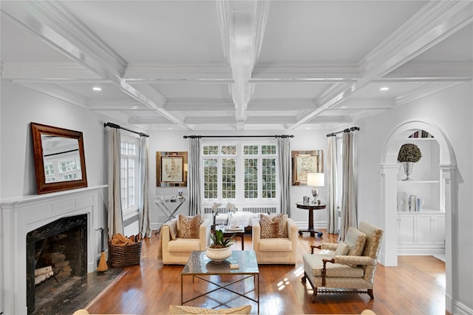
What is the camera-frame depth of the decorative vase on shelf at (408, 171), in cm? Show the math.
Edge pixels: (407, 162), (407, 180)
Physical span across the view ≈ 35.2 cm
Span in pixels = 180 - 162 = 18 px
Focal length ≈ 300 px
Depth = focal length · physical span / span in pixels = 300 · 35.2 / 18 = 586.7 cm
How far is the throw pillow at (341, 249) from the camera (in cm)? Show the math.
Edge pixels: (334, 250), (348, 250)
Physical span across the view ≈ 18.6 cm
Span in pixels = 348 - 334 = 14 px
Depth = focal length · physical span / span in pixels = 300 · 18.6 / 14 = 398.6 cm
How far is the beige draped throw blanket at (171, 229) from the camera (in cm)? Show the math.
Edge pixels: (172, 218), (172, 240)
Physical span across the view ≈ 37.4 cm
Span in pixels = 240 - 218 = 22 px
Depth = focal length · physical span / span in pixels = 300 · 37.4 / 22 = 510.0 cm
